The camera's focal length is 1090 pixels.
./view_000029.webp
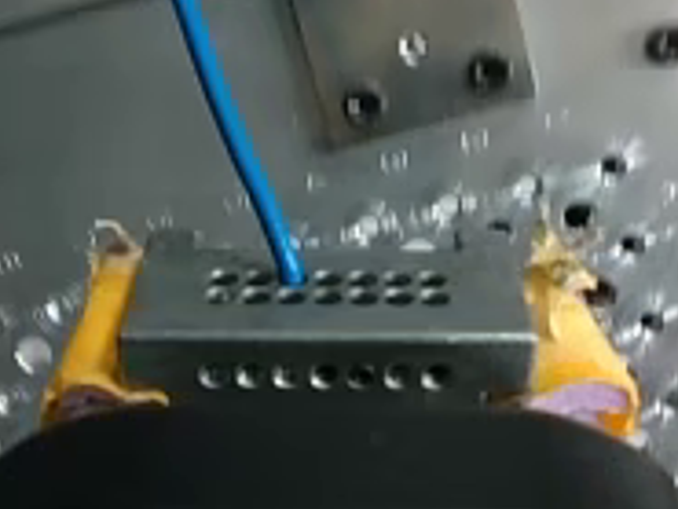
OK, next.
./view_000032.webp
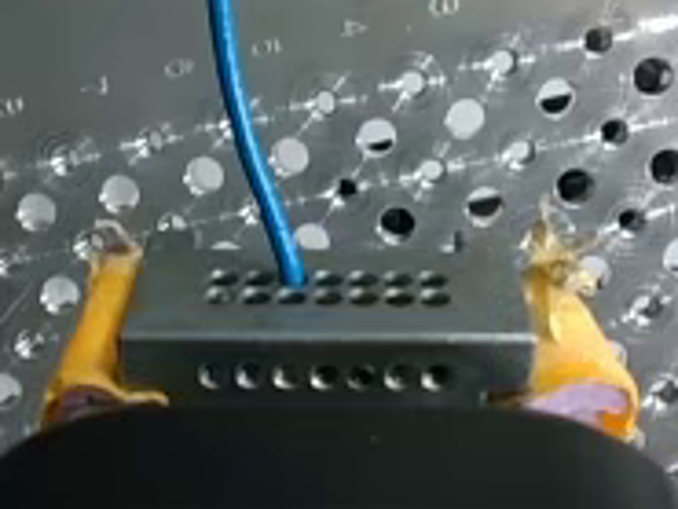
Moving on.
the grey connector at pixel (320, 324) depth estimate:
111 mm
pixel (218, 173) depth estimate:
247 mm
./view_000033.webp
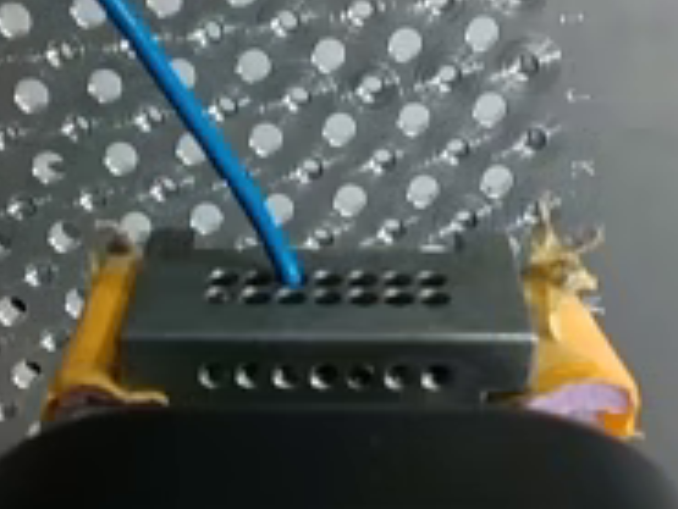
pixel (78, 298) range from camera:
314 mm
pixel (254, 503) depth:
78 mm
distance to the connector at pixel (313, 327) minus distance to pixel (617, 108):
-173 mm
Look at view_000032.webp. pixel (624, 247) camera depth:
244 mm
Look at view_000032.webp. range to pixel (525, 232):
243 mm
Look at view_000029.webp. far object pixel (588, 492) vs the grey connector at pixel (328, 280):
the grey connector at pixel (328, 280)
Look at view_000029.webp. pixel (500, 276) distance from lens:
118 mm
